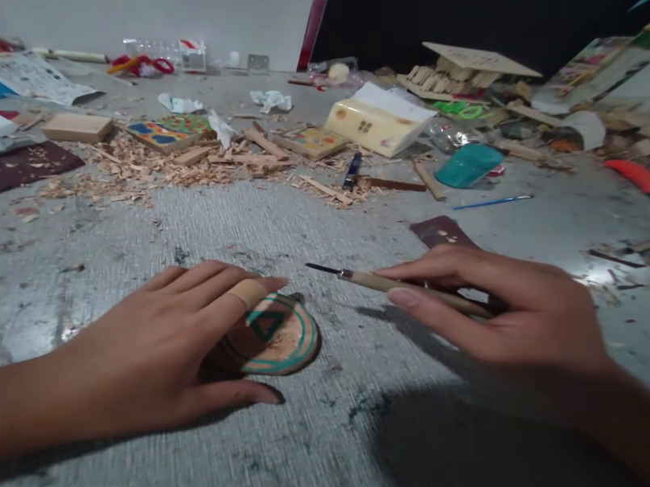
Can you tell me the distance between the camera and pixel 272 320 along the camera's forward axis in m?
0.20

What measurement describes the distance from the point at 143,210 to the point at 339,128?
36.0cm

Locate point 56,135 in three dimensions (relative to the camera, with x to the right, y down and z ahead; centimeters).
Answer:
(-34.7, -19.1, 27.8)

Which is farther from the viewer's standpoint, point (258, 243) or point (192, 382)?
point (258, 243)

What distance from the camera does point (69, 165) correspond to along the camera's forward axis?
0.853 ft

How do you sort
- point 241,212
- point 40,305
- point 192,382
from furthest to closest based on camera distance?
point 241,212
point 40,305
point 192,382

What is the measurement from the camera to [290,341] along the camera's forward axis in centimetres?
19.4

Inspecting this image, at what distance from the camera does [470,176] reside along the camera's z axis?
0.44 m

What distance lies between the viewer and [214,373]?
17.2 centimetres

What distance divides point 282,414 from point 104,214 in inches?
11.37

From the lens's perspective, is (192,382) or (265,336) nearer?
(192,382)

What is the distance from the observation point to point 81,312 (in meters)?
0.17

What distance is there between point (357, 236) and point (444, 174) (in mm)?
239

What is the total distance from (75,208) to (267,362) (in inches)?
11.00

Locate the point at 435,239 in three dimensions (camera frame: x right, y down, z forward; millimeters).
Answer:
(123, -6, 345)

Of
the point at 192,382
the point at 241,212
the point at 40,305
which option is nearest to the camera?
the point at 192,382

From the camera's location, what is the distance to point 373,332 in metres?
0.24

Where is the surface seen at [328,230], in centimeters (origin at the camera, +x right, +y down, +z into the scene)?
(0.1, -1.9, 31.1)

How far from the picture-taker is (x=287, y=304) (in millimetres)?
209

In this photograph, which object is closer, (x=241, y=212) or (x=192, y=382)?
(x=192, y=382)

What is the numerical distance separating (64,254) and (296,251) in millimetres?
220

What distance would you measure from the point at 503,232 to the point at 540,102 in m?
0.79

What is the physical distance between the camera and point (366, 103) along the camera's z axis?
1.462 feet
